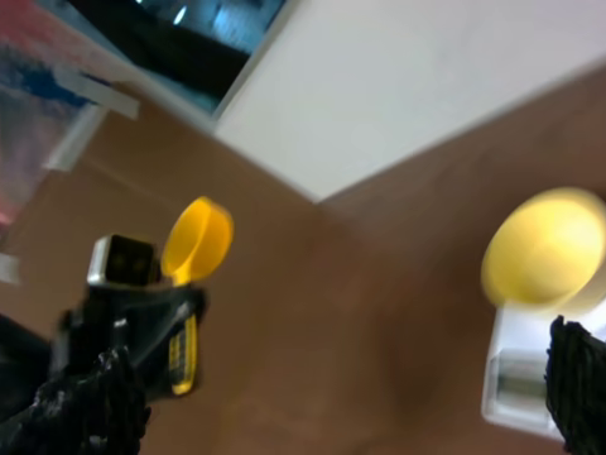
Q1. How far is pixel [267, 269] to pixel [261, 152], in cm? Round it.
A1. 31

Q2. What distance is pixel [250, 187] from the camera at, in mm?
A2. 1101

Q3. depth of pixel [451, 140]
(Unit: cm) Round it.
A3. 74

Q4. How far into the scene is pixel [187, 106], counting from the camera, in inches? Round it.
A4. 42

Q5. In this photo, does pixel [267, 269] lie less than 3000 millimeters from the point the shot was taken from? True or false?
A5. True.

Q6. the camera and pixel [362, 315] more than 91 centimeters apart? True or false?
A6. False.

